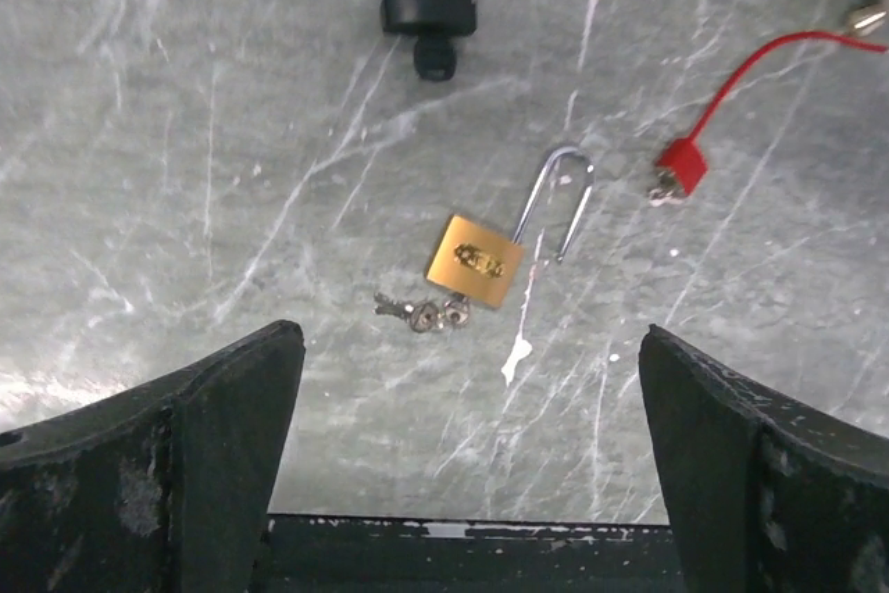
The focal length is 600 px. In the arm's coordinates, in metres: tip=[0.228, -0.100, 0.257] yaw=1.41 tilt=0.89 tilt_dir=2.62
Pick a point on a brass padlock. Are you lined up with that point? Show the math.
Brass padlock: at (477, 259)
Going straight down, the gripper lands at: (327, 260)
Gap right in the image ≈ 0.096 m
Gap up in the image ≈ 0.000 m
Image right, in the arm's axes = (cos(yaw), sin(yaw)) = (cos(1.41), sin(1.41)) = (0.160, 0.987)
Image up, in the arm's axes = (-sin(yaw), cos(yaw)) = (-0.987, 0.160)
Move = gap right * image right + gap up * image up = 0.096 * (0.160, 0.987) + 0.000 * (-0.987, 0.160) = (0.015, 0.095) m
New position = tip + move = (0.228, -0.100) + (0.015, 0.095) = (0.243, -0.005) m
Length of the move = sqrt(0.015^2 + 0.095^2) = 0.096 m
Lined up (within 0.02 m)? 0.096 >= 0.02, so no
